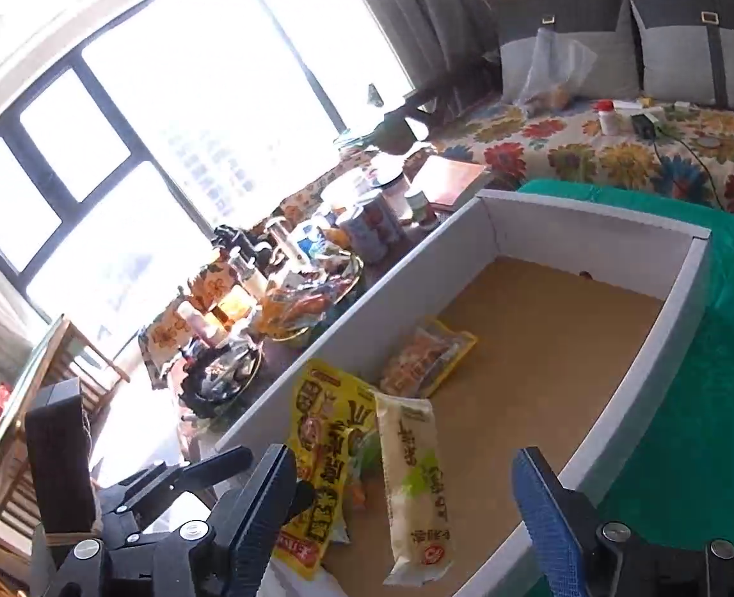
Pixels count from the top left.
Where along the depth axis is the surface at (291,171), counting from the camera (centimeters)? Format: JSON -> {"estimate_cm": 299.7}
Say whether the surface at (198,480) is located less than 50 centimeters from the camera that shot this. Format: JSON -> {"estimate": true}
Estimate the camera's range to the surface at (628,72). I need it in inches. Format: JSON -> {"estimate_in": 35.5}
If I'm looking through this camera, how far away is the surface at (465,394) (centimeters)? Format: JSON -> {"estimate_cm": 40.9}
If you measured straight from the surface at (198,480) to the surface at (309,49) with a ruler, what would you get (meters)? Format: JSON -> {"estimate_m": 3.246}
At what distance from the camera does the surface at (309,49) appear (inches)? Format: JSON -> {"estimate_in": 104.9}
